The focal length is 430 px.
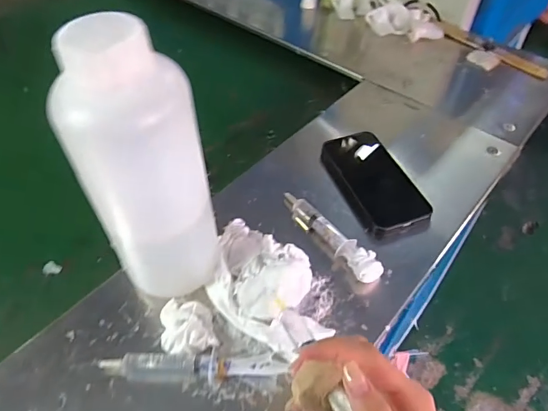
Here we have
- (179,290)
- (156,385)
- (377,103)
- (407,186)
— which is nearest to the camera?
(156,385)

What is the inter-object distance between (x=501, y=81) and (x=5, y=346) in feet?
2.385

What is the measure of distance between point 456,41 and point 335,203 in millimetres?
400

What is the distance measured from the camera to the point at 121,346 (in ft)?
1.272

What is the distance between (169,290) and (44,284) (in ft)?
0.525

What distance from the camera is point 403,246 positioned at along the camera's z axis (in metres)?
0.450

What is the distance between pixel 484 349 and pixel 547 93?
78.5 cm

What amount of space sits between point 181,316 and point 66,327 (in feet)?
0.375

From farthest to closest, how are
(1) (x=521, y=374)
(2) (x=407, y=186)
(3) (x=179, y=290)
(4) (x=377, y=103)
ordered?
(1) (x=521, y=374) > (4) (x=377, y=103) > (2) (x=407, y=186) > (3) (x=179, y=290)

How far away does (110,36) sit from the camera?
25.2 cm

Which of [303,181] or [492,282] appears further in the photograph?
[492,282]

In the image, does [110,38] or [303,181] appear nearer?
[110,38]

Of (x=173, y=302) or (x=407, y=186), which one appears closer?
(x=173, y=302)

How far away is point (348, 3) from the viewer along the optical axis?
0.751m

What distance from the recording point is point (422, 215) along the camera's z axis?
466 mm

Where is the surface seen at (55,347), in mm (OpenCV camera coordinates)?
(-197, 128, 389)

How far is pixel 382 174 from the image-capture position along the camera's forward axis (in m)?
0.495

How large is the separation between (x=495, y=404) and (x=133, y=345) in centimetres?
100.2

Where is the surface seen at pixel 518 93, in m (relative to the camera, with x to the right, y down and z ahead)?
(0.357, -0.165, 0.632)

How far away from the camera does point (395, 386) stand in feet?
0.871

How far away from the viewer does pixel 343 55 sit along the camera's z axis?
85.6cm

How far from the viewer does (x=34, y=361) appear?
38.0 centimetres

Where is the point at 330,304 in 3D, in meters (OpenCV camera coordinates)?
(0.053, 0.093, 0.410)
